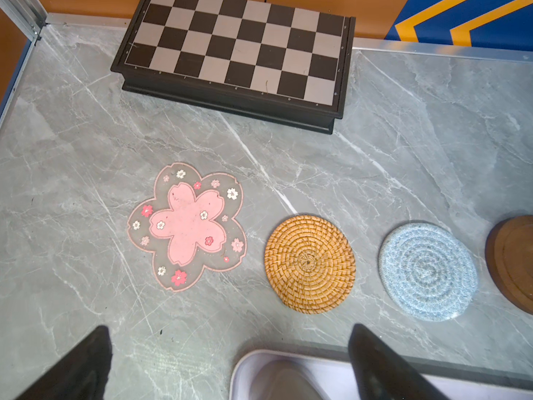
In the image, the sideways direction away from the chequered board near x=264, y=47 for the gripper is left.
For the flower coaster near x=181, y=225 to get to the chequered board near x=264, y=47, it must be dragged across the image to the right.
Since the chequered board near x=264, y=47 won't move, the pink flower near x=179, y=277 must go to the right in the image to meet it.
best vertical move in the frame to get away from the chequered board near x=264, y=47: down
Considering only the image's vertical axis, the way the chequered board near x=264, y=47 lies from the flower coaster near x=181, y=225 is up.
